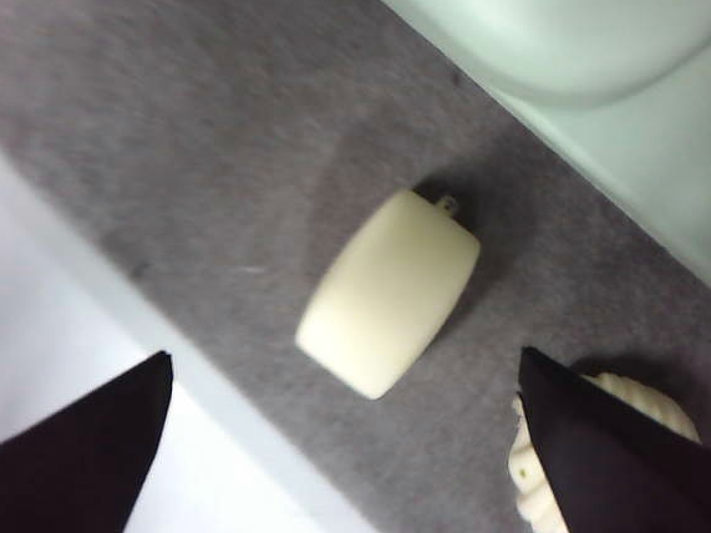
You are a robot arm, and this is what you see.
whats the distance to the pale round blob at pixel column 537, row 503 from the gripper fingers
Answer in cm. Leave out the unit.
9.6
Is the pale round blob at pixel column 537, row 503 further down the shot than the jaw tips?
yes
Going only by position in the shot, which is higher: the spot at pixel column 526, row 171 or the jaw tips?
the spot at pixel column 526, row 171
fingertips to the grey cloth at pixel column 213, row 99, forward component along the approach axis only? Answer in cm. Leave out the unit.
11.1
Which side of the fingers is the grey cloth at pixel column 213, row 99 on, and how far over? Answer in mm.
left by 49
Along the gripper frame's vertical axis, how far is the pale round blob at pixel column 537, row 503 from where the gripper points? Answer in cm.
down by 7.0
